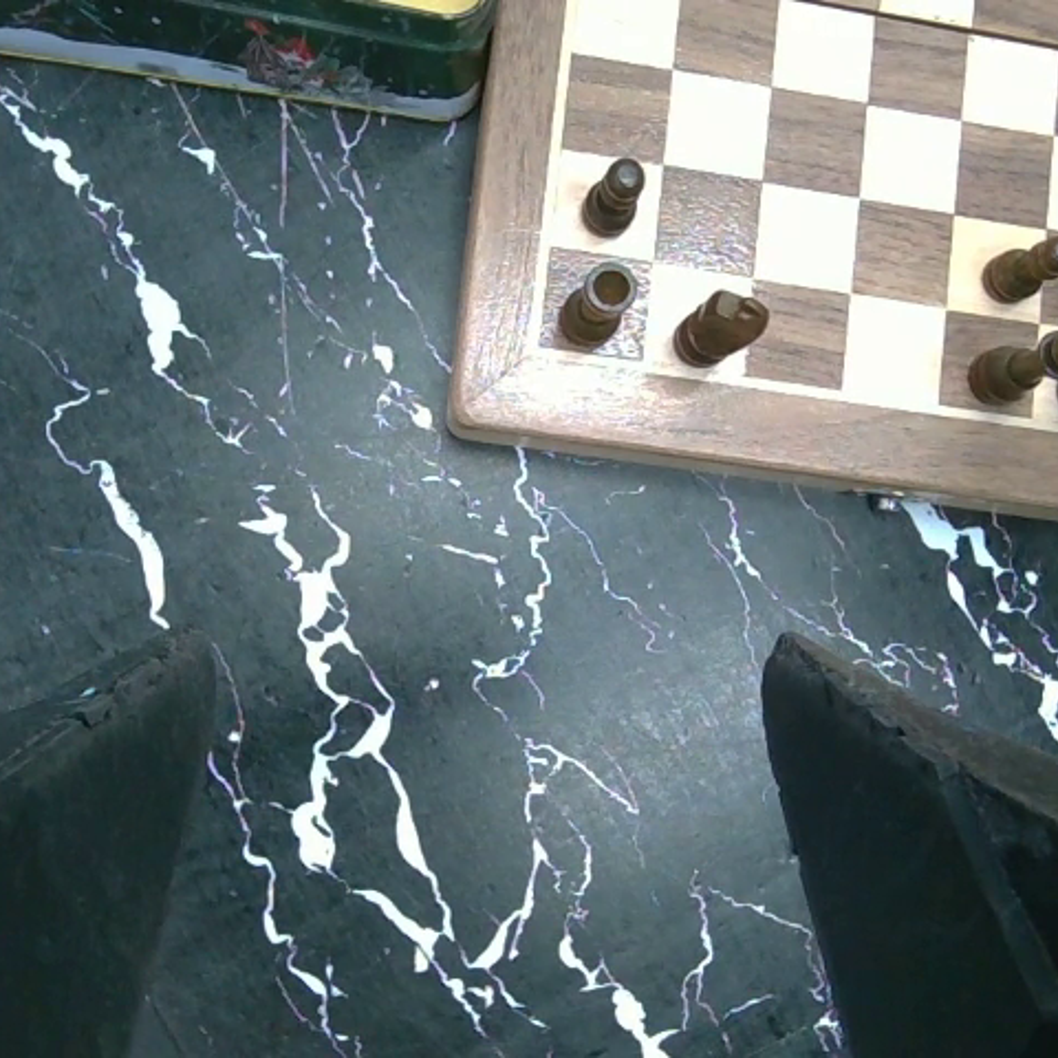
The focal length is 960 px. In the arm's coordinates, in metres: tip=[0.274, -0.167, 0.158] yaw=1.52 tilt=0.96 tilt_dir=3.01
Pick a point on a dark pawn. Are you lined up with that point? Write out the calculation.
Dark pawn: at (1021, 270)
Going straight down, the gripper lands at: (438, 633)
Offset right in the picture ~ 0.168 m
Offset up in the picture ~ 0.106 m
Picture right, in the arm's axes = (cos(yaw), sin(yaw)) = (cos(1.52), sin(1.52)) = (0.051, 0.999)
Picture up, in the arm's axes = (-sin(yaw), cos(yaw)) = (-0.999, 0.051)
Move = offset right * picture right + offset up * picture up = 0.168 * (0.051, 0.999) + 0.106 * (-0.999, 0.051) = (-0.097, 0.173) m
Goal = tip + move = (0.274, -0.167) + (-0.097, 0.173) = (0.177, 0.006) m
Length of the move = sqrt((-0.097)**2 + 0.173**2) = 0.198 m
Lined up (within 0.02 m)? 0.198 >= 0.02, so no
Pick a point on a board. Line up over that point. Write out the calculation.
Board: at (871, 148)
Going straight down, the gripper lands at: (438, 633)
Offset right in the picture ~ 0.130 m
Offset up in the picture ~ 0.146 m
Picture right, in the arm's axes = (cos(yaw), sin(yaw)) = (cos(1.52), sin(1.52)) = (0.051, 0.999)
Picture up, in the arm's axes = (-sin(yaw), cos(yaw)) = (-0.999, 0.051)
Move = offset right * picture right + offset up * picture up = 0.130 * (0.051, 0.999) + 0.146 * (-0.999, 0.051) = (-0.139, 0.137) m
Goal = tip + move = (0.274, -0.167) + (-0.139, 0.137) = (0.135, -0.030) m
Length of the move = sqrt((-0.139)**2 + 0.137**2) = 0.195 m
Lined up to begin with (within 0.02 m)? 0.195 >= 0.02, so no
